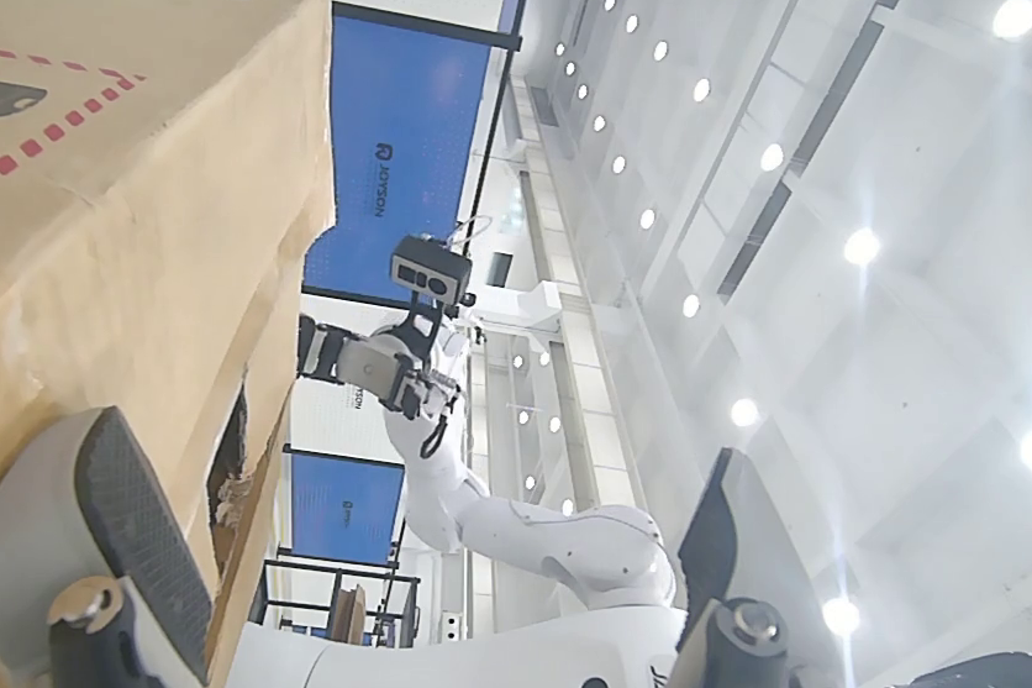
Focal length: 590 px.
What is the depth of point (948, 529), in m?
3.860
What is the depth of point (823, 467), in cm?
464.1
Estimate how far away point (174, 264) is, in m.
0.132
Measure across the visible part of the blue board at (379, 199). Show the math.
True size: about 143.4 cm
Opposite edges: (360, 295), (413, 31)
Size in the image = sqrt((413 - 360)^2 + (295 - 31)^2) = 269 px
